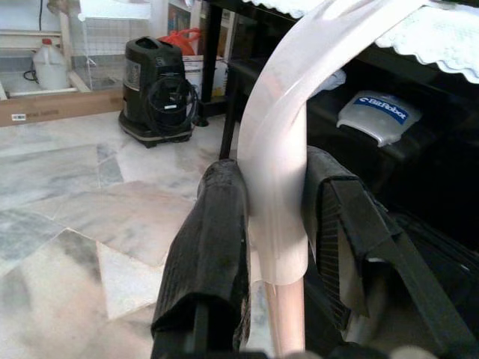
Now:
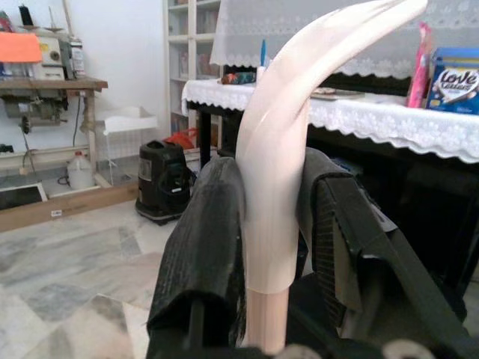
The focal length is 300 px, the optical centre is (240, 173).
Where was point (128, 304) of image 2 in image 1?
[103, 245]
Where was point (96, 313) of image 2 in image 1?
[64, 253]
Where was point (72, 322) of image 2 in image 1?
[33, 262]
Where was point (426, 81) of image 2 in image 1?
out of view
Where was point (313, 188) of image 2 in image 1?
on the gripper
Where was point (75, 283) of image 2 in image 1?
[39, 211]
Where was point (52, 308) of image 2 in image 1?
[8, 241]
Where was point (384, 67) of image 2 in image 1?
out of view
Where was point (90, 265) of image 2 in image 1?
[58, 190]
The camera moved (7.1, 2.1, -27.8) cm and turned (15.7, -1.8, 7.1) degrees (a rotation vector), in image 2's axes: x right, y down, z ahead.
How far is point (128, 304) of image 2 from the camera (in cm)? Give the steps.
Same point in image 1: (103, 245)
Lens distortion: small
Corrected for the turn = (103, 245) rotated by (-15.7, 1.8, -7.1) degrees = (115, 357)
Parallax in y = 357 − 304 = 53 px
Pixels from centre = 357 − 173 = 184 px
Depth = (focal length × move down − pixels from centre × move ahead) / parallax = (300 × 2.1 − 184 × (-27.8)) / 53 = (630 − (-5115.2)) / 53 = 5745.2 / 53 = 108.4 cm
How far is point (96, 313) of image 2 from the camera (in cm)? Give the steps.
Same point in image 1: (64, 253)
Lens distortion: small
Corrected for the turn = (64, 253) rotated by (-15.7, 1.8, -7.1) degrees = (72, 372)
Parallax in y = 372 − 313 = 59 px
Pixels from centre = 372 − 173 = 199 px
Depth = (focal length × move down − pixels from centre × move ahead) / parallax = (300 × 2.1 − 199 × (-27.8)) / 59 = (630 − (-5532.2)) / 59 = 6162.2 / 59 = 104.4 cm
